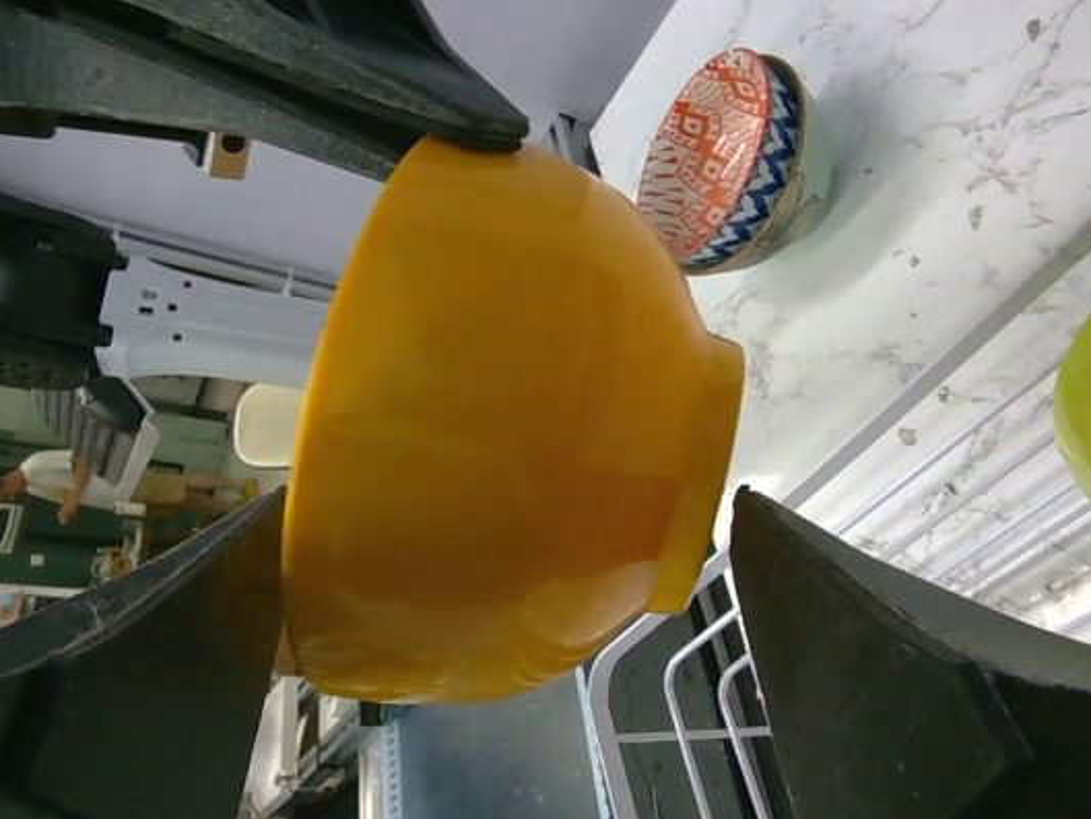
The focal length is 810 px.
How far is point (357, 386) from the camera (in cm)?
10.8
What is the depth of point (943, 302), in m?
0.37
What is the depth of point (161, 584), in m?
0.10
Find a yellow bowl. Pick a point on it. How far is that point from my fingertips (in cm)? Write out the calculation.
Where the fingertips would meet: pixel (511, 510), depth ~ 14.9 cm
Yellow bowl: pixel (522, 395), depth ~ 11.2 cm
Ahead = object depth - fingertip depth = 11.2 - 14.9 = -3.7 cm
Right of the fingertips ~ 0.2 cm
Down from the fingertips ~ -2.1 cm
Total distance = sqrt(ahead**2 + right**2 + down**2) = sqrt((-3.7)**2 + 0.2**2 + (-2.1)**2) = 4.3 cm
